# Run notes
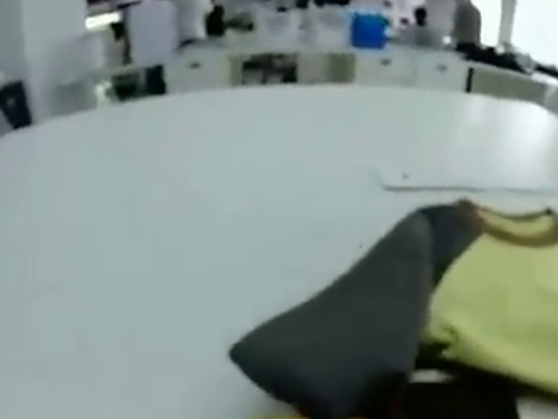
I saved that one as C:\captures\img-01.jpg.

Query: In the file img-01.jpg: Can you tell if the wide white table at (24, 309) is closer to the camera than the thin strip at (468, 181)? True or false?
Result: true
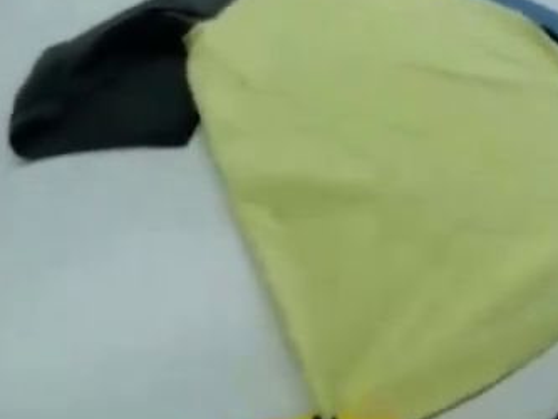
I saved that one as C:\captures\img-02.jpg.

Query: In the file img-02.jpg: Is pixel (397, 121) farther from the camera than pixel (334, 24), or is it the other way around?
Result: Checking pixel (397, 121) against pixel (334, 24), the farther from the camera turns out to be pixel (334, 24).
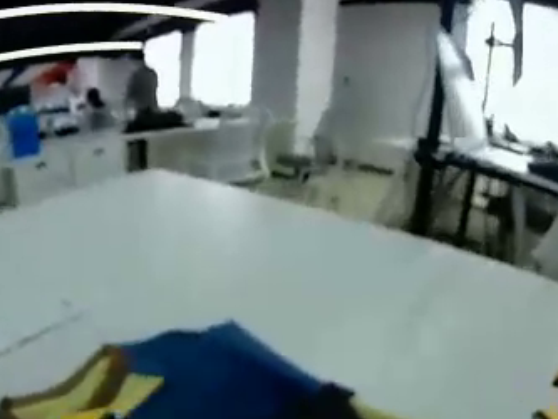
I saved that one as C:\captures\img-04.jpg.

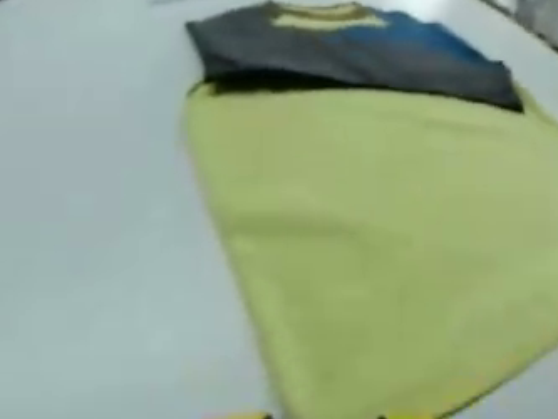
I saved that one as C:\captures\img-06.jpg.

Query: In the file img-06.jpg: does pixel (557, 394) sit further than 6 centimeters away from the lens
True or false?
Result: true
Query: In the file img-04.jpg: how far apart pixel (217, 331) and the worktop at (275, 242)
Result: A string stretched from pixel (217, 331) to the worktop at (275, 242) would measure 23.8 centimeters.
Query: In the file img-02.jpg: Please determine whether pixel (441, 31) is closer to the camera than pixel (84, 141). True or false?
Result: false
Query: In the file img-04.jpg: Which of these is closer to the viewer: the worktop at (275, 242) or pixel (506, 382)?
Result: Comparing the worktop at (275, 242) with pixel (506, 382), the nearer to the camera is pixel (506, 382).
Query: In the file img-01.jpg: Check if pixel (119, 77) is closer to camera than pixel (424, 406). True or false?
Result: false
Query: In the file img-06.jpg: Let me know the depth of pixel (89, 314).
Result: Pixel (89, 314) has a depth from the camera of 14.1 centimeters.
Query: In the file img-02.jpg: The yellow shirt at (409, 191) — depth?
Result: The estimated depth of the yellow shirt at (409, 191) from the camera is 16.5 centimeters.
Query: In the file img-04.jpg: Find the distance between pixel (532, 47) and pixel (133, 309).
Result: Pixel (532, 47) and pixel (133, 309) sit about 443.6 centimeters from each other.
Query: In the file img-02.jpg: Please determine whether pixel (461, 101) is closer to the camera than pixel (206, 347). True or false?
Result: false
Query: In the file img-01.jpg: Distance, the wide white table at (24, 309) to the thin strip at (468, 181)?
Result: A string stretched from the wide white table at (24, 309) to the thin strip at (468, 181) would measure 49.4 centimeters.
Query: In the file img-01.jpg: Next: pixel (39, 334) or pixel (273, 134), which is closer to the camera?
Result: Between pixel (39, 334) and pixel (273, 134), the one closer to the camera is pixel (39, 334).
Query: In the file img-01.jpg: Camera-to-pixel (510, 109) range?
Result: The depth of pixel (510, 109) is 80.0 centimeters.
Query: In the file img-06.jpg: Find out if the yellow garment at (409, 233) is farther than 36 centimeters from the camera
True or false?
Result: false
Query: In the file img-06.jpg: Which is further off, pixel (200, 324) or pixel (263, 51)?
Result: In terms of distance to the camera, between pixel (200, 324) and pixel (263, 51) the larger belongs to pixel (263, 51).
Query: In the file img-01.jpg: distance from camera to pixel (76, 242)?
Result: Pixel (76, 242) sits 32.3 centimeters from the camera.
